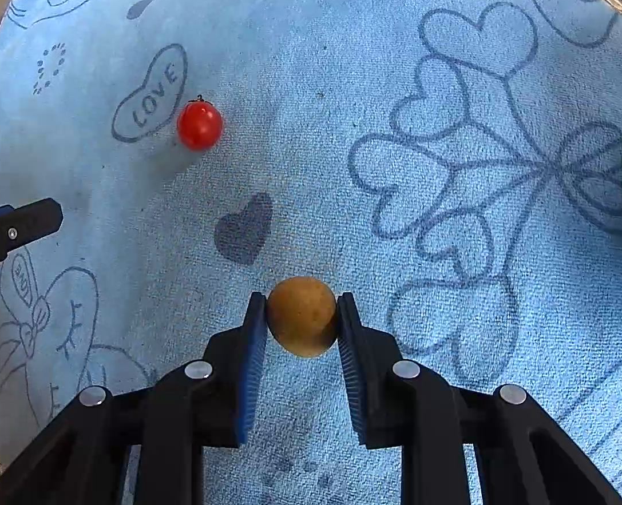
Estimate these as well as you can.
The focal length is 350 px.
(1) Need the closer of the small round brown fruit seen at 302,314 and the red cherry tomato seen at 200,124 to the camera.
Solution: small round brown fruit
(2) Give an estimate of the distance between the small round brown fruit seen at 302,314 and point 282,472. [centimetres] Digits only.
Solution: 9.6
(3) Estimate the distance that separates point 409,375 and the red cherry tomato seen at 200,124. [centimetres] Digits only.
Solution: 15.5
(4) When you look at this photo, can you tell me which of the two, point 409,375 or point 303,405, is positioned farther away from the camera that took it?
Solution: point 303,405
(5) What distance separates point 332,185 from the camera? [centimetres] Digits only.
Solution: 16.4
(6) Give an estimate of the distance between point 440,393 and point 303,405. [centimetres] Digits only.
Solution: 9.6
